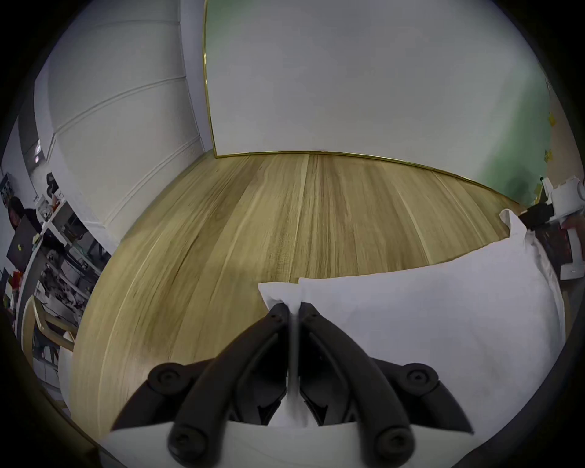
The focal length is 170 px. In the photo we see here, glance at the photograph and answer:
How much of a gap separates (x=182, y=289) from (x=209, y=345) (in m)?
0.06

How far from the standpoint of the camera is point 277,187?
0.771ft

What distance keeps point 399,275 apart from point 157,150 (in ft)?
1.31

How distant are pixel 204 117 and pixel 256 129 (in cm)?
13.3

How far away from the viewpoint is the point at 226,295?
13.1 cm

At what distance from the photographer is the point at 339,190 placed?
0.741ft

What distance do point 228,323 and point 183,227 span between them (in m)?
0.14

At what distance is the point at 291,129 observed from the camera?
28.2 cm

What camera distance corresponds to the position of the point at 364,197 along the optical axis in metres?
0.22

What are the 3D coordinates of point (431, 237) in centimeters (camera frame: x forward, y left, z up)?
(16.5, -16.7, -0.4)

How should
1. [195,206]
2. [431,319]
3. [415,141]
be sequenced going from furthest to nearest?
[415,141] > [195,206] > [431,319]

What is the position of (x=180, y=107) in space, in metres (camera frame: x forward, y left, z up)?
(0.247, 0.231, 0.261)

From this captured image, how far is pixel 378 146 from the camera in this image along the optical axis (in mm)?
278

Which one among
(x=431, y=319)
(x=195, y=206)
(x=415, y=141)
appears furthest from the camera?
(x=415, y=141)

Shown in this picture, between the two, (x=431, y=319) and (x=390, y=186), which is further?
(x=390, y=186)

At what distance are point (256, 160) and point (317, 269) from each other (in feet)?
0.82

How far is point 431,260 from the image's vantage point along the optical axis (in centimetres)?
14.4

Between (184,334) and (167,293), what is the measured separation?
47mm

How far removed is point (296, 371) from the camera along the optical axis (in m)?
0.08

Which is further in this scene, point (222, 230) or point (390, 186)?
point (390, 186)

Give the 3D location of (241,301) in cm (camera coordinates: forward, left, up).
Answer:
(12.8, 4.0, -5.4)

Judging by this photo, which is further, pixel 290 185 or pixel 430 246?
pixel 290 185

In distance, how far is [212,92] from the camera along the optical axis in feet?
0.77
